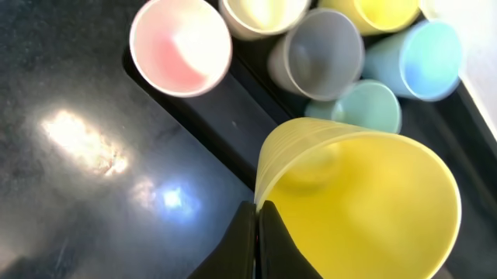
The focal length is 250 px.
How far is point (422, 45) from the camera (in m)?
0.258
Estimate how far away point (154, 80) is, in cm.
19.4
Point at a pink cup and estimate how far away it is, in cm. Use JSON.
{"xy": [180, 39], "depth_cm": 21.5}
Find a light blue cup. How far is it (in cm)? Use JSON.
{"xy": [415, 59], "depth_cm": 27.1}
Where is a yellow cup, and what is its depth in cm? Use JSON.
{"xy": [358, 184], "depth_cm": 14.1}
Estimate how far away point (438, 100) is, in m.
0.332
